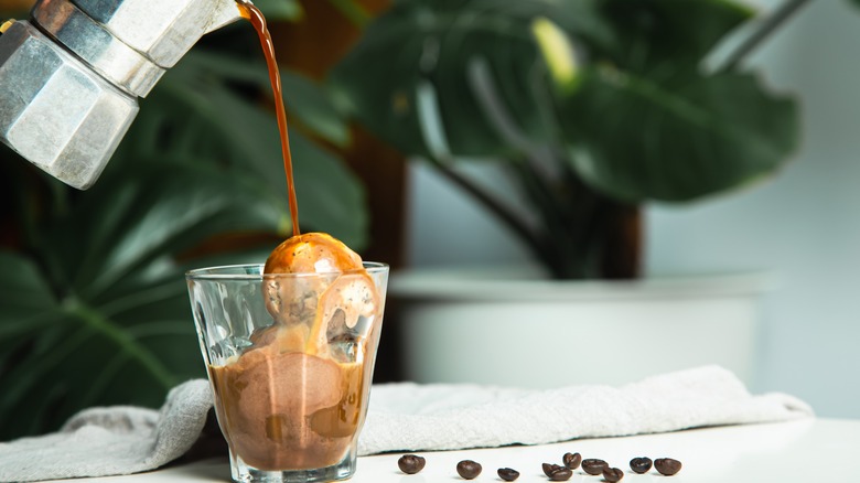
Judging by eye, the white cloth napkin @ (563, 412) is 633 millimeters from the camera.
The scoop of ice cream @ (299, 263) appears at a camera distance of 563 millimeters.
When the large green leaf @ (676, 133) and the glass rim are compared by distance to the camera, the closer is the glass rim.
The surface at (824, 335) appears at a camera distance of 1398 millimeters.
The surface at (699, 349) has a depth from the camera of 1248 millimeters.
Measured from the camera, the farther of the surface at (727, 415) and the surface at (855, 208) is the surface at (855, 208).
